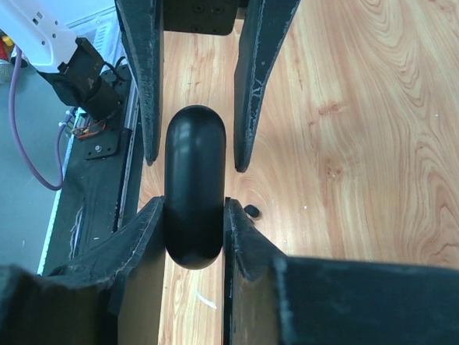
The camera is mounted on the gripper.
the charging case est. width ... 2.3 cm
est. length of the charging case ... 6.4 cm
